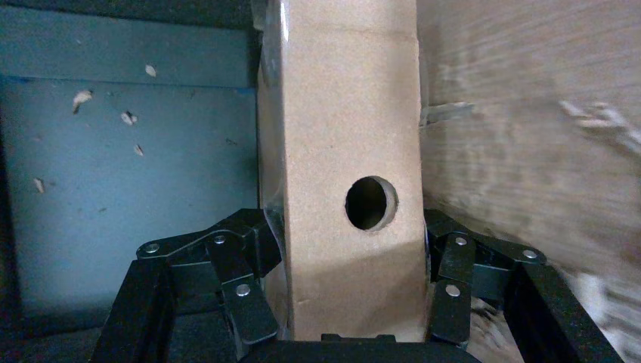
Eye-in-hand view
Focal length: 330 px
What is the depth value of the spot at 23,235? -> 204 mm
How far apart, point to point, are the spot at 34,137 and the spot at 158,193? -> 76 mm
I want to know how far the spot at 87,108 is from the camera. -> 203 mm
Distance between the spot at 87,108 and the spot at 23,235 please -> 89 mm
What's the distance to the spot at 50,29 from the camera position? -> 187 mm
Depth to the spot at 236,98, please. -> 228 mm
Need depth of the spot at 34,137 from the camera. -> 197 mm
